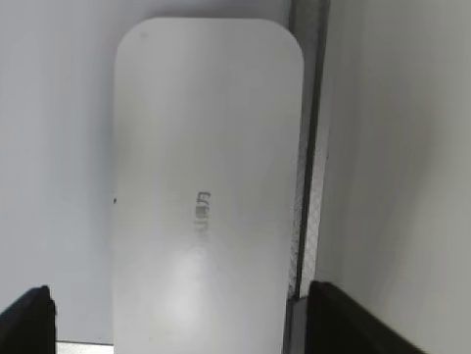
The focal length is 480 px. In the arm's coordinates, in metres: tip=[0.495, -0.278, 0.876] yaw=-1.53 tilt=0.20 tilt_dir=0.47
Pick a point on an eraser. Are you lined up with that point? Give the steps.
Eraser: at (205, 196)
Where the gripper would land: (187, 250)
Offset right in the picture ≈ 0.006 m
Offset up in the picture ≈ 0.020 m
Picture right, in the arm's axes = (cos(yaw), sin(yaw)) = (cos(-1.53), sin(-1.53)) = (0.041, -0.999)
Picture up, in the arm's axes = (-sin(yaw), cos(yaw)) = (0.999, 0.041)
Move = offset right × picture right + offset up × picture up = 0.006 × (0.041, -0.999) + 0.020 × (0.999, 0.041) = (0.020, -0.005) m
Target = tip + move = (0.495, -0.278) + (0.020, -0.005) = (0.515, -0.283) m
Distance to move = √(0.020² + (-0.005)²) = 0.021 m
Lined up (within 0.02 m)? 0.021 ≥ 0.02, so no
